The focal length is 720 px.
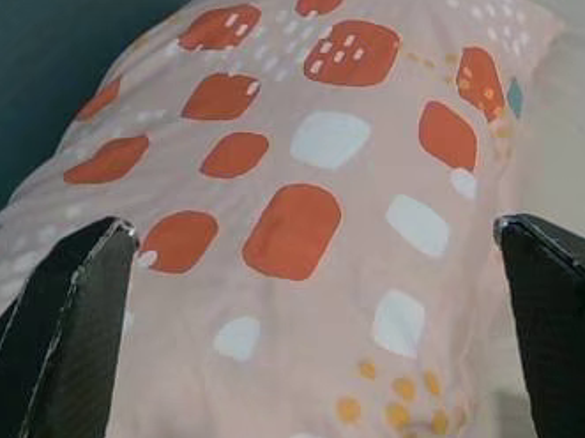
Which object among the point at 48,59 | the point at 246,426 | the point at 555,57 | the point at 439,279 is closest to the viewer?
the point at 246,426

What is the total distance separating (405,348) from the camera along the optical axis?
398 millimetres

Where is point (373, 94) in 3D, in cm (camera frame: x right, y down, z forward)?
(5.6, -8.7, 50.7)

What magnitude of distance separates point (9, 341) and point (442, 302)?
369 millimetres

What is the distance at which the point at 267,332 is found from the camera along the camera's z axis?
0.379 meters

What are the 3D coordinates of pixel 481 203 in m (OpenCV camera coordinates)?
(0.125, -0.011, 0.490)

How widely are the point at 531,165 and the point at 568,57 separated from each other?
0.176 m

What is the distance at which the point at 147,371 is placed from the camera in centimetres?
37.1

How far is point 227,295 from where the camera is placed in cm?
39.3

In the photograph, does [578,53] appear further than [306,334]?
Yes

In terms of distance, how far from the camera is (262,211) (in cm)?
43.3

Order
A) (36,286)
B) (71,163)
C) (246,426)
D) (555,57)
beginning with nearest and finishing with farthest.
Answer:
(36,286) < (246,426) < (71,163) < (555,57)

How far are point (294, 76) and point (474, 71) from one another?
0.144 m

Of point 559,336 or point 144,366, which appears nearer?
point 559,336

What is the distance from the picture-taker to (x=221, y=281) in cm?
40.0

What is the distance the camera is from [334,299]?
398mm

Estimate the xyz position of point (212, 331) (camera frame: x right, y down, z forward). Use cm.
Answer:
(-4.1, 5.7, 38.0)

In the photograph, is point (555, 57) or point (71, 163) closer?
point (71, 163)

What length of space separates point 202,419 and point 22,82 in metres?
0.366

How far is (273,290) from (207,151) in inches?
4.95

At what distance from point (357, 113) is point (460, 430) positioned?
21.0cm

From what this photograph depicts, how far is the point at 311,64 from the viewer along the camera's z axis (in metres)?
0.534

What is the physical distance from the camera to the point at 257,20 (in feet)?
1.903
